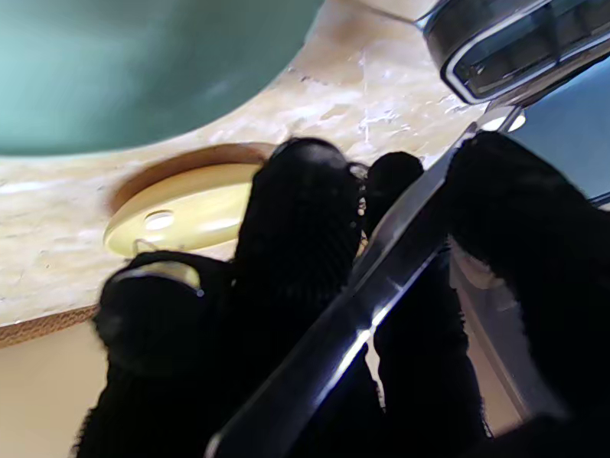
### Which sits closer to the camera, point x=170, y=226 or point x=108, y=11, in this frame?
point x=108, y=11

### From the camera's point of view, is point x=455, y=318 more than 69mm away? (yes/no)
yes

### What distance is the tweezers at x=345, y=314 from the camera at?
81mm

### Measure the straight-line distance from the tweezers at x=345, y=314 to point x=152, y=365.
34mm

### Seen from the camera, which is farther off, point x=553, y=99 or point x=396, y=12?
point x=553, y=99

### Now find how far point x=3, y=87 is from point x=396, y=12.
108mm

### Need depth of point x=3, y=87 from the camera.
98mm

